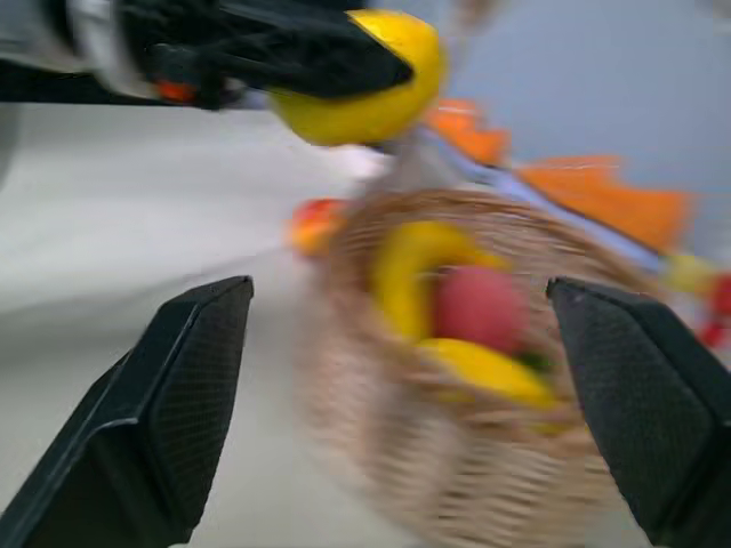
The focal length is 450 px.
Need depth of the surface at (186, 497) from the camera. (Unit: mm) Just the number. 66
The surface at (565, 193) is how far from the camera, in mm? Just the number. 426
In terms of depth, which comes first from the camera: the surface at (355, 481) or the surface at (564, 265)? surface at (355, 481)
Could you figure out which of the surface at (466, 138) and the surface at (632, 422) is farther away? surface at (466, 138)
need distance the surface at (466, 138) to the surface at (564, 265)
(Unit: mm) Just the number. 378
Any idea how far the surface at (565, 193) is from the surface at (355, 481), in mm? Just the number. 333
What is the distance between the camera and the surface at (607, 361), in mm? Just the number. 79
